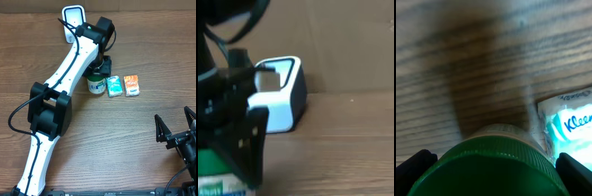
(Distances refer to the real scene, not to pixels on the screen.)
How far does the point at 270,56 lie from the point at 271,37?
0.040 m

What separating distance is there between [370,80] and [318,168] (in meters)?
0.246

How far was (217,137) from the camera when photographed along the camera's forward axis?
323mm

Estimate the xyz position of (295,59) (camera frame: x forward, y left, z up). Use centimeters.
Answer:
(64.2, -0.2, 6.7)

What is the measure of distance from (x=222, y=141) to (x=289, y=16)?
400 mm

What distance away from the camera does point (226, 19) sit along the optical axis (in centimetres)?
34.2

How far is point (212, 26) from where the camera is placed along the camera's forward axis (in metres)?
0.350

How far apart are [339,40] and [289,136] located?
0.655 feet

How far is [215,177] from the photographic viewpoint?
0.346 meters

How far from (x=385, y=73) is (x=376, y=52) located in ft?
0.137

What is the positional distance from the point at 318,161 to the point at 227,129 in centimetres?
19.3

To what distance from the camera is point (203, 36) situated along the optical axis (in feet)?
1.115

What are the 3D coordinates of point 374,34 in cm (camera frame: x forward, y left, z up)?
(61.7, -13.5, 10.9)

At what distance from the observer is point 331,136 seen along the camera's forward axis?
543 millimetres

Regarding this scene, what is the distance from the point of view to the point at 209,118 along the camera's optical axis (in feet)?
1.053

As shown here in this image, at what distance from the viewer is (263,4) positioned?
1.173ft

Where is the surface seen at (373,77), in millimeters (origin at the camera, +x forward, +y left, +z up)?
(651, -141, 38)

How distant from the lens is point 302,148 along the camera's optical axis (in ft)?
1.752
